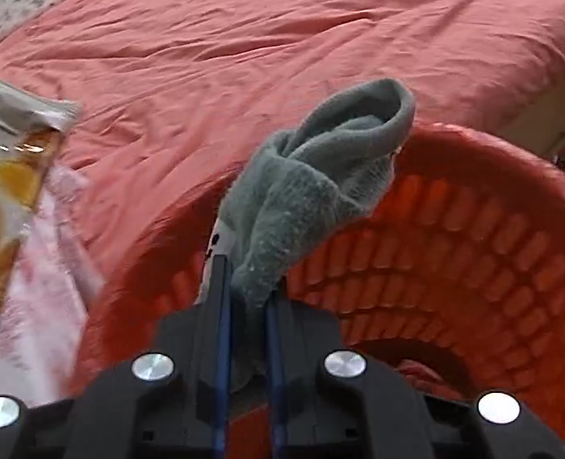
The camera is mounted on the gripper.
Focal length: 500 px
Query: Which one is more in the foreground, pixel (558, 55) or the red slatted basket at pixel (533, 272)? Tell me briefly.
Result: Closer: the red slatted basket at pixel (533, 272)
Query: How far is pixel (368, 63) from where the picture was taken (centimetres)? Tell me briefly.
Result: Maybe 80.4 cm.
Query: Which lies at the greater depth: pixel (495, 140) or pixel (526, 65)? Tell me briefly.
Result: Pixel (526, 65) is the more distant one.
